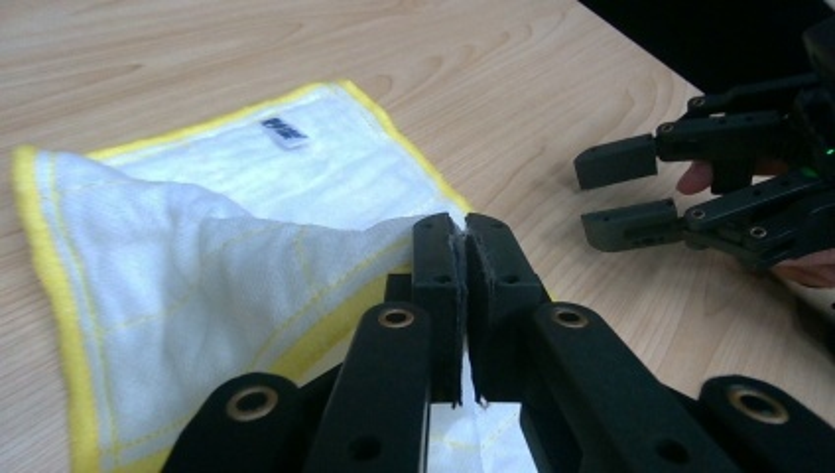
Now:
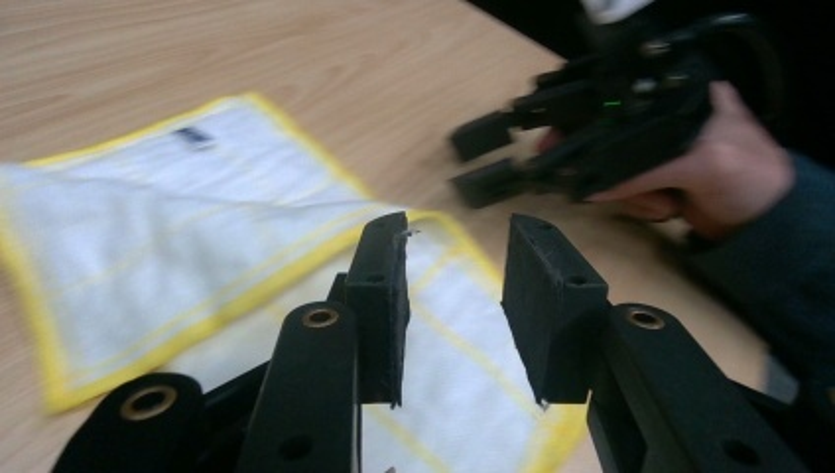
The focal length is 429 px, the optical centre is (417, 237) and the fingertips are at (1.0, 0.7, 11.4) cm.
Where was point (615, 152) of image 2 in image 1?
[827, 219]
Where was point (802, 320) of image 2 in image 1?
out of view
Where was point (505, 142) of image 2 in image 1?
[644, 174]
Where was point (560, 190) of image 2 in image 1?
[728, 248]
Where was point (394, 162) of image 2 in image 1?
[504, 182]
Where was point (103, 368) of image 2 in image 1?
[150, 443]
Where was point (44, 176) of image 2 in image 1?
[113, 169]
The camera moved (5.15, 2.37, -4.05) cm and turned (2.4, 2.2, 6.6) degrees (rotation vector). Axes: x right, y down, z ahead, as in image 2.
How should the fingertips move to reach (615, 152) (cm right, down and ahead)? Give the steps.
Same point in image 1: (827, 219)
Lens distortion: small
With the camera's turn undone = (827, 219) rotated by (-2.4, -2.2, -6.6) degrees = (792, 193)
Parallax in x = 792 − 615 = 177 px
Pixels from centre = 792 − 417 = 375 px
Depth = (focal length × move right − pixels from centre × move ahead) / parallax = (429 × 5.15 − 375 × (-4.05)) / 177 = (2209.35 − (-1518.75)) / 177 = 3728.1 / 177 = 21.1 cm
Right of the camera = (x − centre x) × depth / focal length = (615 − 417) × 21.1 / 429 = 9.7 cm
Down from the camera = (y − centre y) × depth / focal length = (152 − 237) × 21.1 / 429 = -4.2 cm
Offset = (right, down, depth) − fingertips = (9.7, -4.2, 21.1) − (1.0, 0.7, 11.4) = (8.7, -4.9, 9.7) cm
Between the fingers? no
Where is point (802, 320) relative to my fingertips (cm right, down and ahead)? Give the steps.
Same point in image 1: out of view, so can't triangulate
Depth ≈ 24.6 cm
Right of the camera ≈ 22.3 cm
Down from the camera ≈ 4.8 cm
Offset = (right, down, depth) − fingertips = (22.3, 4.8, 24.6) − (1.0, 0.7, 11.4) = (21.3, 4.1, 13.2) cm
Between the fingers? no
